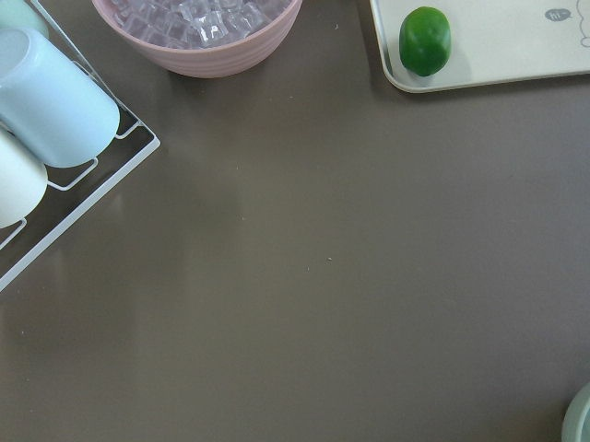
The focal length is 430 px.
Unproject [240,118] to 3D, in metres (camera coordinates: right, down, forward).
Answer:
(-0.056, -0.107, 0.434)

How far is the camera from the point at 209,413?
0.37 meters

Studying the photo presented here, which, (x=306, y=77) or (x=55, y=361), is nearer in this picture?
(x=55, y=361)

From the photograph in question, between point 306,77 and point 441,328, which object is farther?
point 306,77

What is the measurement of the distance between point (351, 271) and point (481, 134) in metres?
0.19

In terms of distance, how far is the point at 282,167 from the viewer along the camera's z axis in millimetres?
421

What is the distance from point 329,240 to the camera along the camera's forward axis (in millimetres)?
402

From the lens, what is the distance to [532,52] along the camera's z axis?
1.472ft

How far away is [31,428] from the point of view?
0.36 meters

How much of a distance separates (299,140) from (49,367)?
30.9 centimetres

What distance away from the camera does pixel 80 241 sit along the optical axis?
0.40m

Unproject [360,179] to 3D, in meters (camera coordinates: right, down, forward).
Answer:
(0.064, -0.043, 0.417)

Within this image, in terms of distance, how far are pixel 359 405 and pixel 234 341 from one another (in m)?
0.12

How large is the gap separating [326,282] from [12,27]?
0.30m

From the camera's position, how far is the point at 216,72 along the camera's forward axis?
390 mm

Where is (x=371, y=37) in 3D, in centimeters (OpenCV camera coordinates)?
(8.1, -19.9, 45.6)

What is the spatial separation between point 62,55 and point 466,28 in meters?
0.39

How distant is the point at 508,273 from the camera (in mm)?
393

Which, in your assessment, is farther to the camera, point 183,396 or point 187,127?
point 187,127

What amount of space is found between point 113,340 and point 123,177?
154 mm

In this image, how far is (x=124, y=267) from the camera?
39.8 cm
